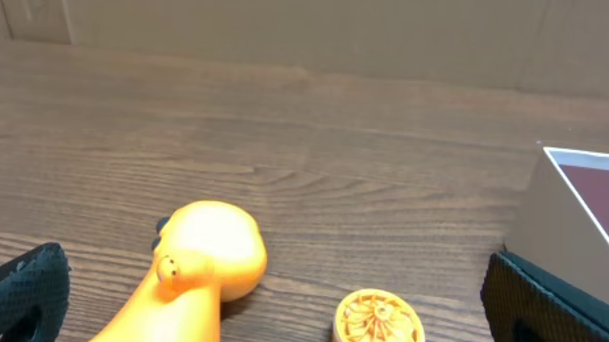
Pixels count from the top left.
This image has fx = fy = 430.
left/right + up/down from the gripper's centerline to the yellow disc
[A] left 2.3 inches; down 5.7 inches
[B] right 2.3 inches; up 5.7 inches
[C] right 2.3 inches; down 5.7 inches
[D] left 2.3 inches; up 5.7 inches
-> [C]
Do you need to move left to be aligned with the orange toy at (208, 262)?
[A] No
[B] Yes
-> [B]
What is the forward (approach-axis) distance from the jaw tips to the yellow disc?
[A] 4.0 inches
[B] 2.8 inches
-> [A]
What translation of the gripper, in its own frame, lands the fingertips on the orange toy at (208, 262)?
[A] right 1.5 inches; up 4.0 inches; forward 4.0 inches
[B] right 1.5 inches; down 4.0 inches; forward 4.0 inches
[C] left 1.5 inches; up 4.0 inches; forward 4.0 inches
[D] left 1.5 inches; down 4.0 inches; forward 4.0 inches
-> [D]
